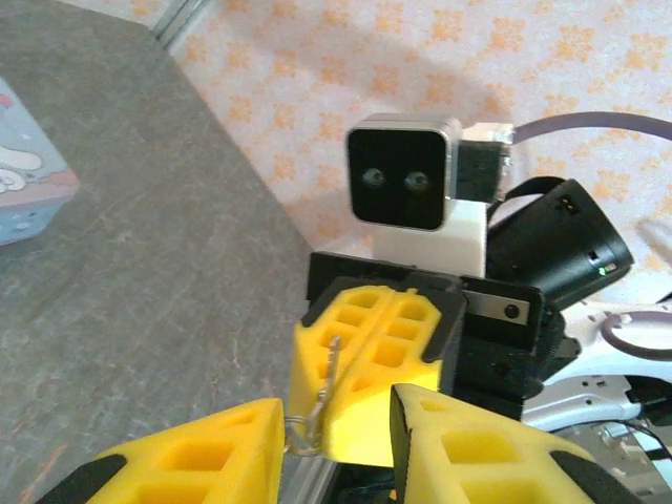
What's the camera depth reading for the point at (491, 383) (cm)? No need to be exact. Write numbers in words.
=> seventeen centimetres
At what distance from the camera does the point at (417, 424) appear (cm)? No need to be exact. Write numbers in words.
=> seven centimetres
How far is the cartoon lid at (26, 168) away from the point at (349, 448) (cm)? No need to be exact. Write numbers in words.
=> thirty-five centimetres
How far is the key at (331, 362) located from the point at (19, 277) (cm)? No need to be exact. Write numbers in words.
=> thirty-five centimetres
Find the real distance, not the image one, between the point at (338, 214) and the point at (491, 383). Use cm. No need to be exact. Write numbers in words.
=> sixty-five centimetres
Given the cartoon lid at (26, 168) and the key at (331, 362), return the one farther from the camera.
=> the cartoon lid
Tell me: the point at (349, 448) or the point at (248, 122), which is nearer the camera?
=> the point at (349, 448)
Of the point at (612, 482) and the point at (19, 277), which one is farther from the camera?
=> the point at (19, 277)
